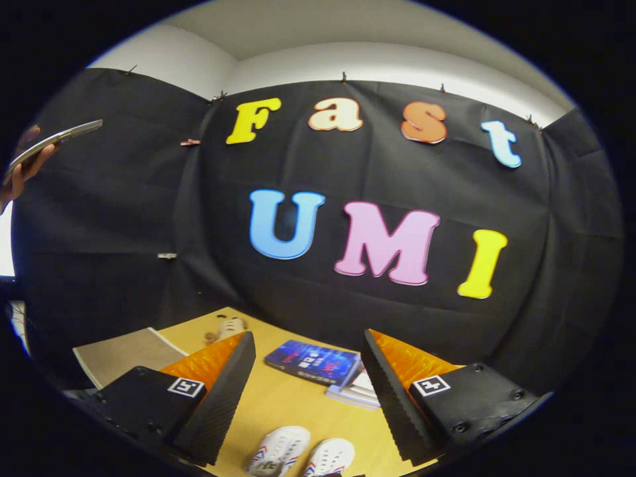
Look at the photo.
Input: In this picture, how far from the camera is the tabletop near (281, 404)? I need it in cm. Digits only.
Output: 39.0
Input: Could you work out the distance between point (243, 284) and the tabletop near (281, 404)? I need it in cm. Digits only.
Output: 71.1
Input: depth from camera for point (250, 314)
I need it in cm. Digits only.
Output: 100.2
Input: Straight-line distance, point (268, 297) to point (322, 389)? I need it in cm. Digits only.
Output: 56.1
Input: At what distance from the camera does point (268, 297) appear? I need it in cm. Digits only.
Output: 94.4
